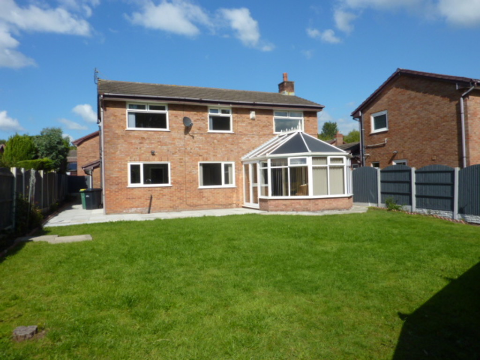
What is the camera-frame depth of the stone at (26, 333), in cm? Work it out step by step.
Opposite edges: (12, 333), (37, 332)
True size across the line of sight ≈ 24.4 cm
Size in pixels = sqrt((37 - 12)^2 + (333 - 332)^2) = 25 px
Focal length ≈ 350 px
Distance = focal length * true size / size in pixels = 350 * 24.4 / 25 = 341.6 cm
